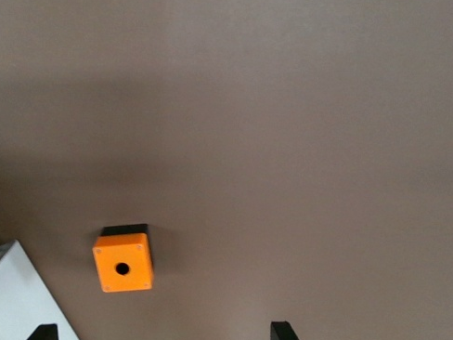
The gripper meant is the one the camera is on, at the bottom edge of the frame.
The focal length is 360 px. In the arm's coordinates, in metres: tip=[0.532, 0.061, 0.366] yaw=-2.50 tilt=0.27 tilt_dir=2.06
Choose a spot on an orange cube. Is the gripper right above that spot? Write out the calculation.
Orange cube: pixel (122, 262)
Going straight down, the gripper lands at: (189, 141)
Offset right in the picture ~ -0.099 m
Offset up in the picture ~ -0.171 m
Picture right, in the arm's axes = (cos(yaw), sin(yaw)) = (cos(-2.50), sin(-2.50)) = (-0.801, -0.598)
Picture up, in the arm's axes = (-sin(yaw), cos(yaw)) = (0.598, -0.801)
Move = offset right * picture right + offset up * picture up = -0.099 * (-0.801, -0.598) + (-0.171) * (0.598, -0.801) = (-0.023, 0.196) m
Target = tip + move = (0.532, 0.061) + (-0.023, 0.196) = (0.509, 0.257) m
Distance to move = sqrt((-0.023)**2 + 0.196**2) = 0.197 m
Lined up (within 0.02 m)? 0.197 >= 0.02, so no
